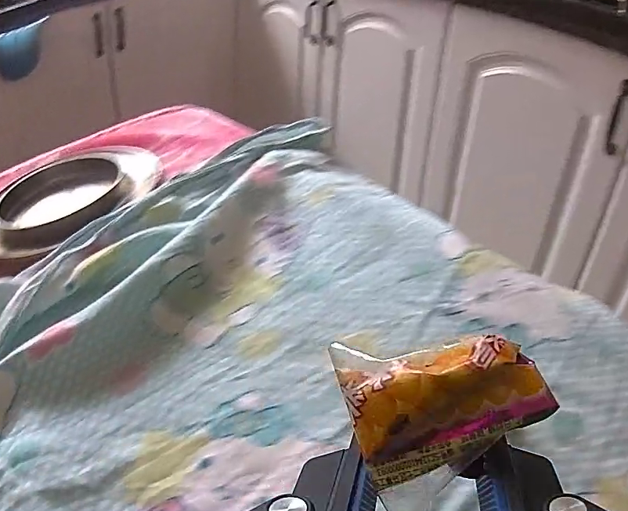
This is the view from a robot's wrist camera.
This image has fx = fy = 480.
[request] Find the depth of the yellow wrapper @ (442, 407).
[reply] 3.1 inches
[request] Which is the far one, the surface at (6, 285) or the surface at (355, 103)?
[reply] The surface at (355, 103)
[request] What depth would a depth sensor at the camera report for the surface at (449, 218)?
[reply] 39.4 inches
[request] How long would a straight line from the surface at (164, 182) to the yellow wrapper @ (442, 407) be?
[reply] 16.1 inches
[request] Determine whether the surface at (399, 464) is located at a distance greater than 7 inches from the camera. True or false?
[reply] False
